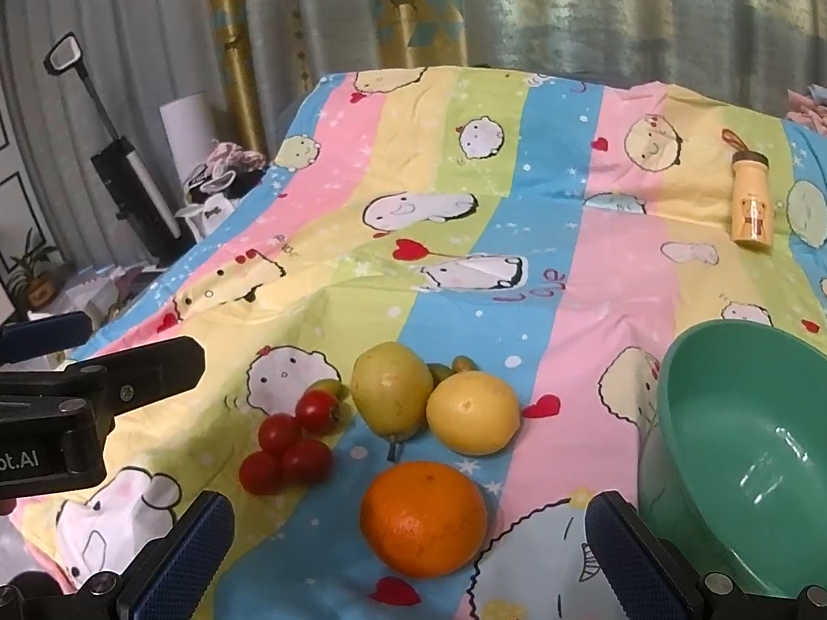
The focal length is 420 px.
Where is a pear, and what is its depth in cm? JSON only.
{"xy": [391, 392], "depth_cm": 26.6}
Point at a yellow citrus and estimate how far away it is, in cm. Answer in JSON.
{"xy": [472, 412], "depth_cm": 24.6}
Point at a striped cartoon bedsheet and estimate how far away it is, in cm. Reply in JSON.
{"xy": [523, 261], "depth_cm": 41.8}
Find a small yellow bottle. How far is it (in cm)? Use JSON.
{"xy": [751, 207], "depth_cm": 40.3}
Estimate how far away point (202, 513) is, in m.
0.089
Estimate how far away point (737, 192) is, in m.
0.422
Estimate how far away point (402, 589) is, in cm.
20.1
